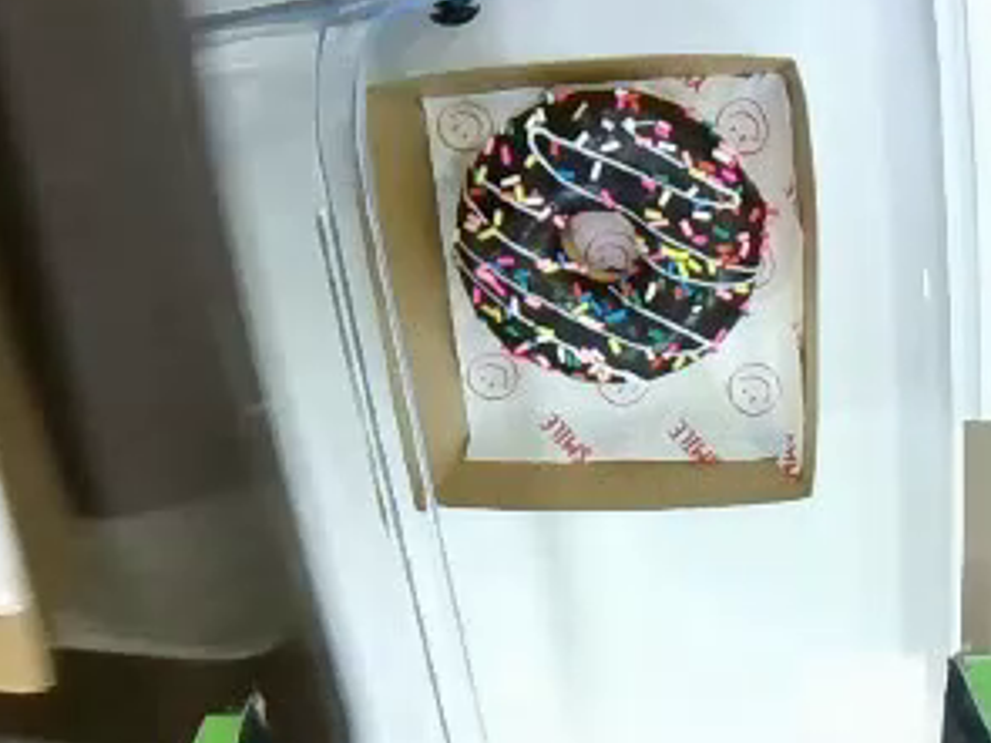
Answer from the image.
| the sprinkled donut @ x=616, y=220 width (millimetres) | 91 |
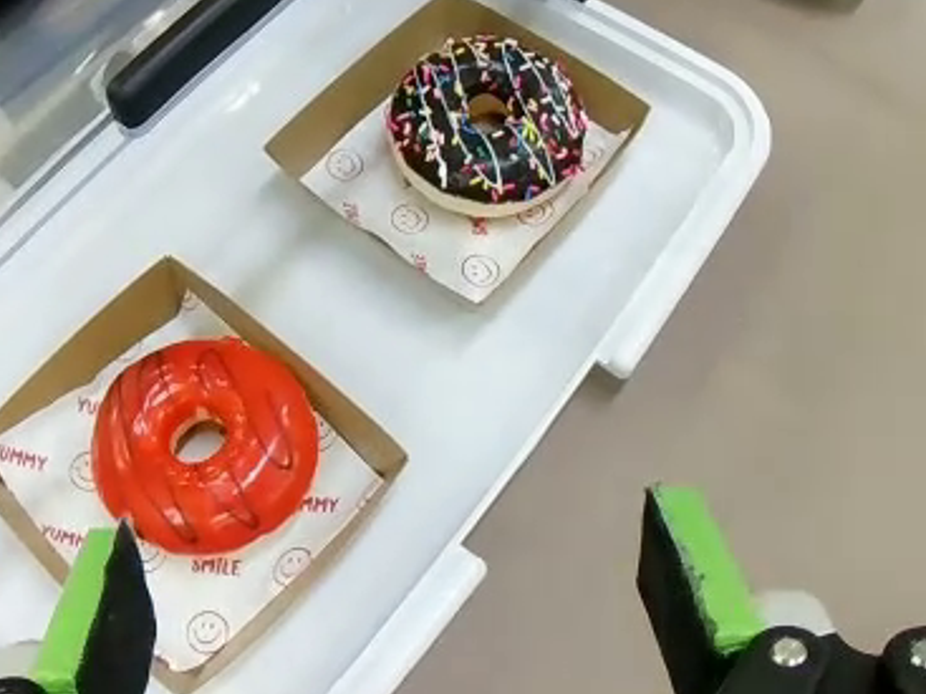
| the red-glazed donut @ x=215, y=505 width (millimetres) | 91 |
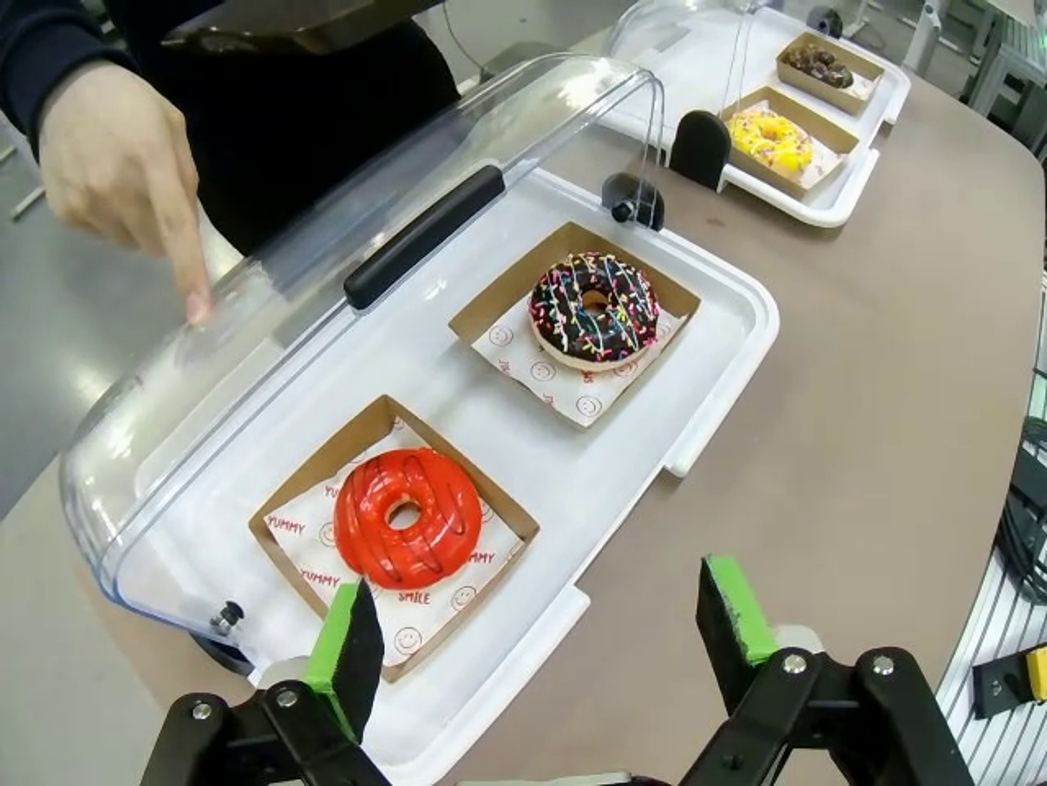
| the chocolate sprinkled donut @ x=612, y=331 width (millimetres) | 94 |
